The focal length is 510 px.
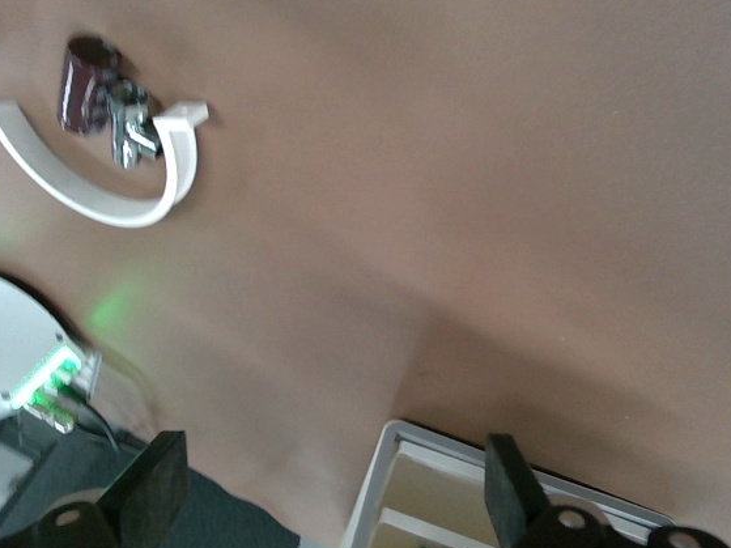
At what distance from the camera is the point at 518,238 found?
313 mm

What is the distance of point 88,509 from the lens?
0.108 metres

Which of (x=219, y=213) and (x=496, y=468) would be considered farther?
(x=219, y=213)

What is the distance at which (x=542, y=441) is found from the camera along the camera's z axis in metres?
0.445

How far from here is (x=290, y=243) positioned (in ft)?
1.244

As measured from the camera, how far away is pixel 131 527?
117mm

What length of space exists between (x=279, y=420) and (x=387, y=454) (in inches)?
6.45

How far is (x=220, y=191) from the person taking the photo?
367 millimetres

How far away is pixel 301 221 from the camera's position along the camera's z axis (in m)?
0.361

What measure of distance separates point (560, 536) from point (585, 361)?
0.956ft

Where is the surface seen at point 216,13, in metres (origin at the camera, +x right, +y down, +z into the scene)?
(-0.083, -0.145, 0.278)

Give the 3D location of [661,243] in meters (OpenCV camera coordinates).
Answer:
(0.168, -0.017, 0.285)

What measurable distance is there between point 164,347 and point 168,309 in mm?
74

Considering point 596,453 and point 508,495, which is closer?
point 508,495

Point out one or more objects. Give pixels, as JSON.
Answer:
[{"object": "white ring", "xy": [90, 185]}]

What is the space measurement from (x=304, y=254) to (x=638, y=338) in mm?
240

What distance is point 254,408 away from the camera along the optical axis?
0.574m

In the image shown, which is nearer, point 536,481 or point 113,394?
point 536,481
